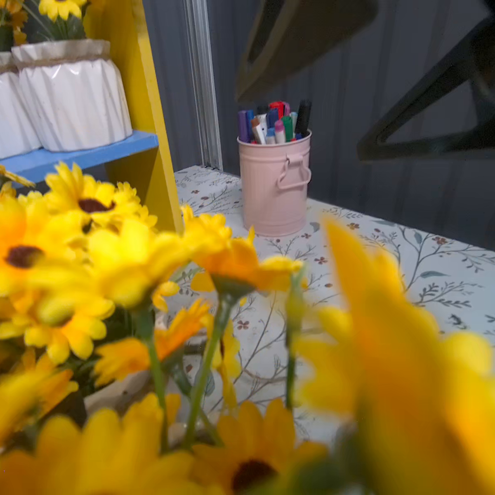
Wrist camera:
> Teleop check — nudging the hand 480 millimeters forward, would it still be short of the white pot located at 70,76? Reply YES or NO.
NO.
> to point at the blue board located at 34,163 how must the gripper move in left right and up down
Left by 159 millimeters and up by 40 millimeters.
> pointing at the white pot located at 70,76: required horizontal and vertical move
Left by 128 millimeters and up by 103 millimeters.
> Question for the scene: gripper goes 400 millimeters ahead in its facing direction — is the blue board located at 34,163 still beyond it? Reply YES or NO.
NO.
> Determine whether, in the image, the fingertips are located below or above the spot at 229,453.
Above.
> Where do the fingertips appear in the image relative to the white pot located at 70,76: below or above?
Below.
